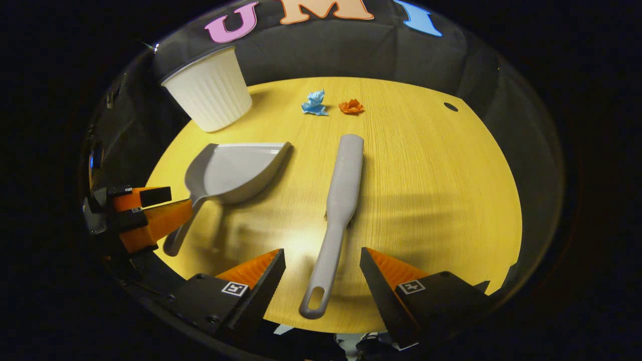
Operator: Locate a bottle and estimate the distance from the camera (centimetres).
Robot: This photo doesn't show any bottle.
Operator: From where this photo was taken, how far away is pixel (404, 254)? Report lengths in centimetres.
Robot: around 17.6 cm
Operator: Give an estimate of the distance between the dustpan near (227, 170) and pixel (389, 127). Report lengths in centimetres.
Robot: around 32.3 cm
